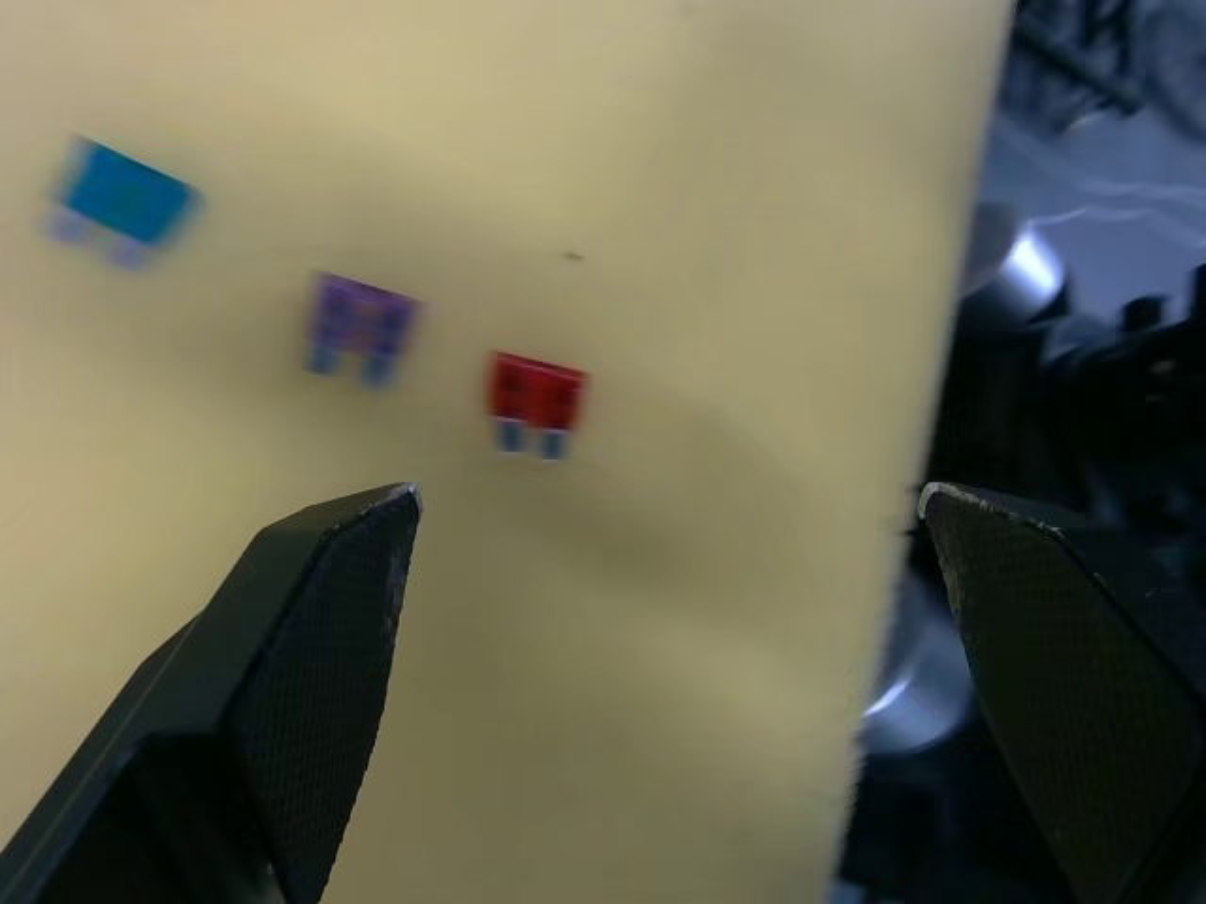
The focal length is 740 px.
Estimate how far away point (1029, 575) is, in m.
0.08
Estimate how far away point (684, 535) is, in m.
0.15
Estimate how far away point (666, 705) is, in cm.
13.3
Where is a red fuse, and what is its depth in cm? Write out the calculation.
Pixel: (532, 398)
Opposite edges: (489, 398), (578, 417)
Apparent size = √((578 - 489)² + (417 - 398)²) = 91 px
Physical size ≈ 1.8 cm
Depth = focal length × physical size / apparent size = 740 × 1.8 / 91 = 14.6 cm
